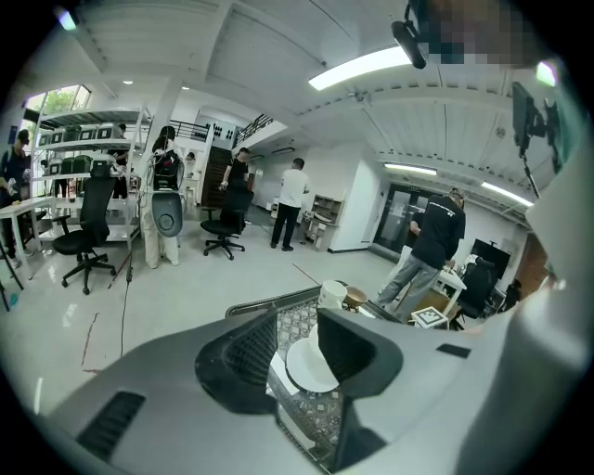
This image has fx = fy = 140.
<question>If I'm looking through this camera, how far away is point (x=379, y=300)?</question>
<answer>The depth is 147.4 centimeters.</answer>
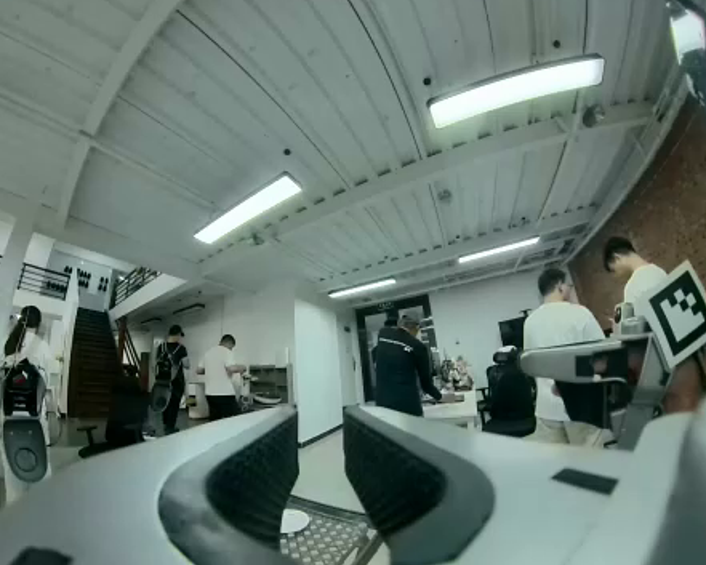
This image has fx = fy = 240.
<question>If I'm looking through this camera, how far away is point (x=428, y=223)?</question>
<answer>The depth is 314.2 centimeters.</answer>
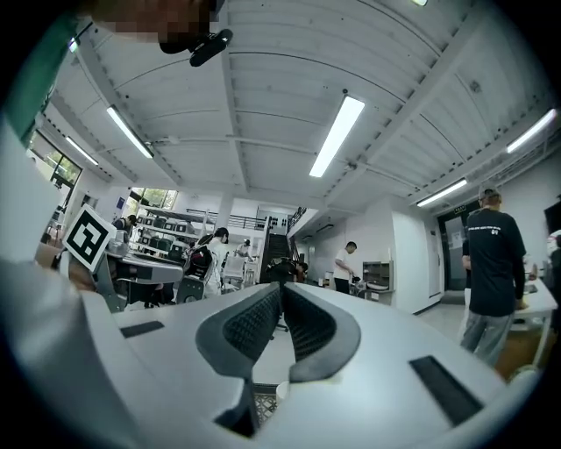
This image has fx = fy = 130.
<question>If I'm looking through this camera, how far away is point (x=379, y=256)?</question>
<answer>The depth is 265.4 centimeters.</answer>
